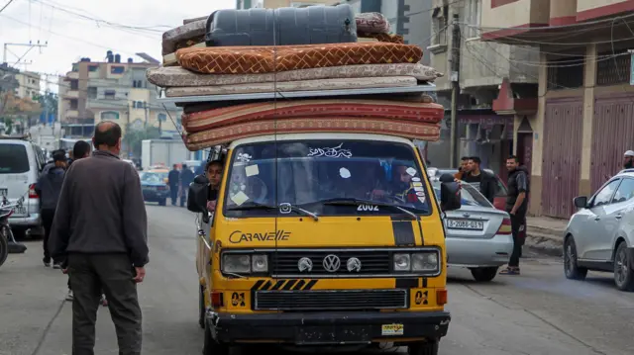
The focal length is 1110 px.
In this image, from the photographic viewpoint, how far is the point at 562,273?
18.2m

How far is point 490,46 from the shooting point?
33.5 metres

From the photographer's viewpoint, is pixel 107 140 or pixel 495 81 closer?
pixel 107 140

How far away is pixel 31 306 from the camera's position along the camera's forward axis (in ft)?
41.7

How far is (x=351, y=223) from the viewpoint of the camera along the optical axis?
8398mm

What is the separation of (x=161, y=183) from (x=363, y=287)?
42.7 m

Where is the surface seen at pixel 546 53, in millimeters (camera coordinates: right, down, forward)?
(6392, -3451, 30875)

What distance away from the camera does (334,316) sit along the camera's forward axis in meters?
8.14

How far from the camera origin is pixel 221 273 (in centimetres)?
827

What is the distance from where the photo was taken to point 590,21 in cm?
2520

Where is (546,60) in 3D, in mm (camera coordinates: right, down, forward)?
(6428, -3276, 31047)

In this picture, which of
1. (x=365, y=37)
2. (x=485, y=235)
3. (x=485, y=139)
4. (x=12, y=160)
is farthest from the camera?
(x=485, y=139)

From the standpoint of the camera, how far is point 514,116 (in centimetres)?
3416

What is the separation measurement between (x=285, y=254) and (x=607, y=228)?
847 cm

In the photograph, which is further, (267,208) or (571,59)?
(571,59)

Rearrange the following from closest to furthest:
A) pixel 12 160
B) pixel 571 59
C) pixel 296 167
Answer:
pixel 296 167 < pixel 12 160 < pixel 571 59

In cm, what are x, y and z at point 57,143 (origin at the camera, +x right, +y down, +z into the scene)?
(-1788, -232, 7644)

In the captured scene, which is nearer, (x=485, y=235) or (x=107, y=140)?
(x=107, y=140)

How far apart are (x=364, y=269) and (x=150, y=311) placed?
4.75 meters

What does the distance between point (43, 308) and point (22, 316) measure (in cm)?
74

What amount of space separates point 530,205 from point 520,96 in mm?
3427

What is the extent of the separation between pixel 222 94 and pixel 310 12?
2.23 meters

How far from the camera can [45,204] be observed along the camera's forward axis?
1650cm
